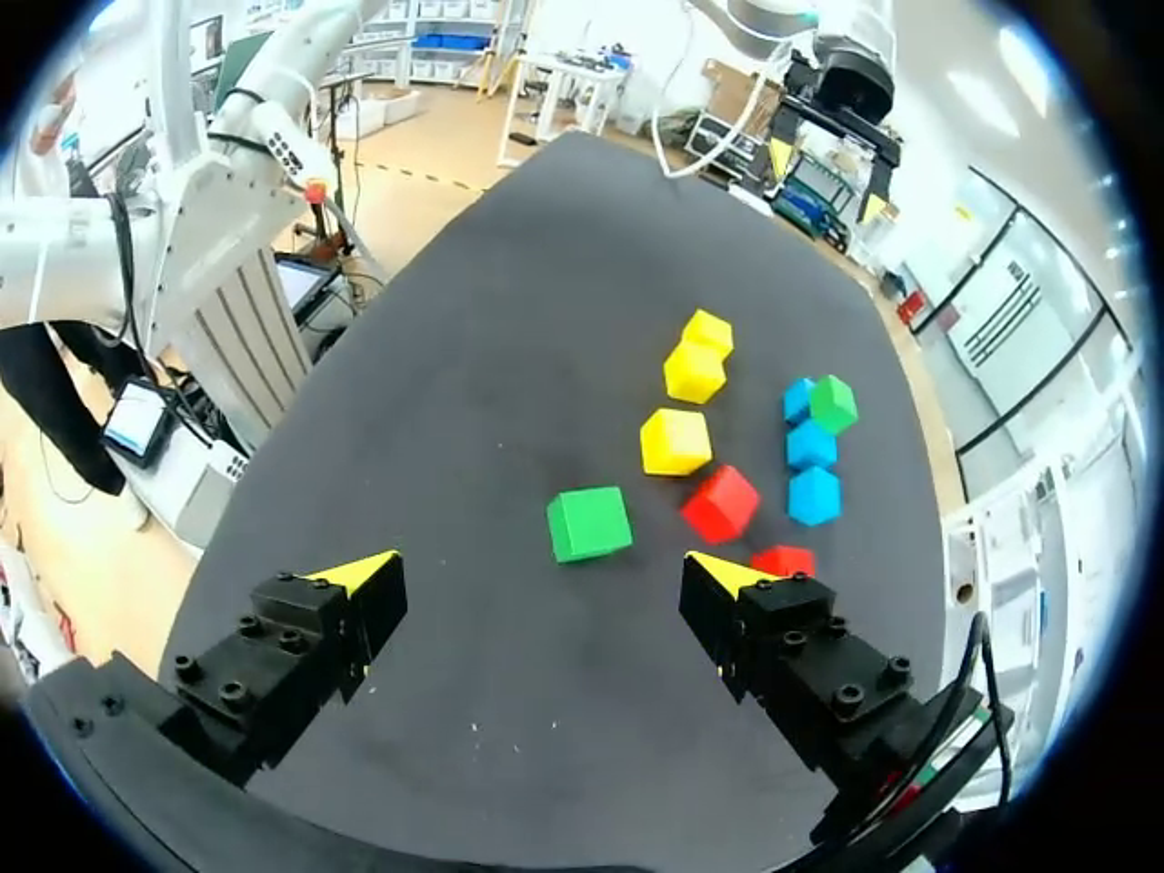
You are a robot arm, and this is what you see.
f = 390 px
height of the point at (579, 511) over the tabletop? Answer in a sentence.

Relative to the tabletop, the height of the point at (579, 511) is 0.031 meters.

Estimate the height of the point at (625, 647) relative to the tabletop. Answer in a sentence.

The point at (625, 647) is 0.000 meters above the tabletop.

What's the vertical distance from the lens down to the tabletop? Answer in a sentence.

The lens's height over the tabletop is 0.192 meters.

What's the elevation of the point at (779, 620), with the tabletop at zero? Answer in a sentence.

The point at (779, 620) is 0.131 meters above the tabletop.

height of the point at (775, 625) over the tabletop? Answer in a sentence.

The point at (775, 625) is 0.130 meters above the tabletop.

